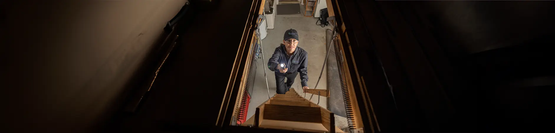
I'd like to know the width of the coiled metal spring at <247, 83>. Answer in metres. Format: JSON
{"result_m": 0.048}
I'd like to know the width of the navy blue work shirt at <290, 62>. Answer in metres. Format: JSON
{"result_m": 0.455}
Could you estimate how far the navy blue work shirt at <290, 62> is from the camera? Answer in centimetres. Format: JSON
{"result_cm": 278.5}
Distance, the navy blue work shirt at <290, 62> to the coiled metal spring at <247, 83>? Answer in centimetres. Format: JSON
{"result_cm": 131.0}
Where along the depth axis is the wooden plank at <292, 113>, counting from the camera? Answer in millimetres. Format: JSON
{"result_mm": 1362}
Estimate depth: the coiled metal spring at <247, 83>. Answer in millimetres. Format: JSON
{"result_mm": 1532}
